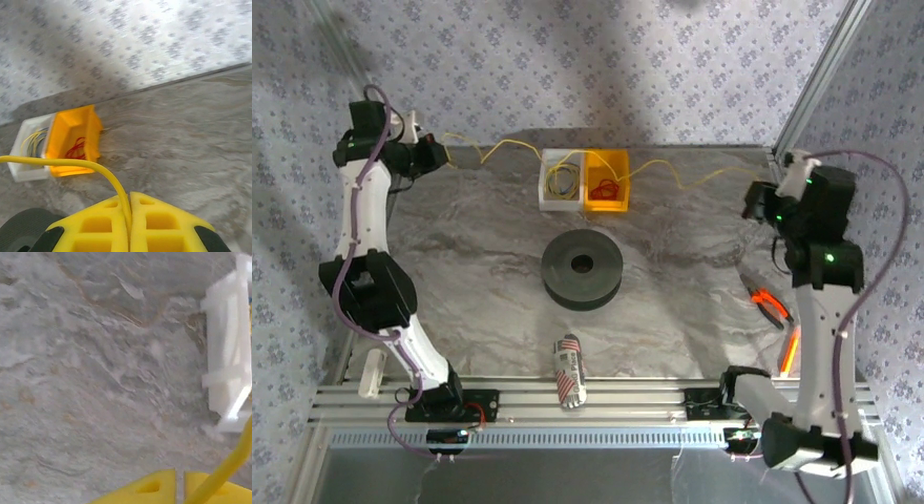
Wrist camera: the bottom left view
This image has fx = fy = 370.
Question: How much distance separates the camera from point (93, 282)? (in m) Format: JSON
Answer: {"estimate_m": 0.385}

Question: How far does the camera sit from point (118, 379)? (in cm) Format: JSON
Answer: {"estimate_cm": 37.9}

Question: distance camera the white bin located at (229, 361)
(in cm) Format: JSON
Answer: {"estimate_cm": 37.1}

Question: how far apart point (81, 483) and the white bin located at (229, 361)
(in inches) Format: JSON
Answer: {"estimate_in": 7.3}

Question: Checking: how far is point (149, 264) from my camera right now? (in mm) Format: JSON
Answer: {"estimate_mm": 416}

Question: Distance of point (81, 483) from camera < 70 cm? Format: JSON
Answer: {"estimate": true}

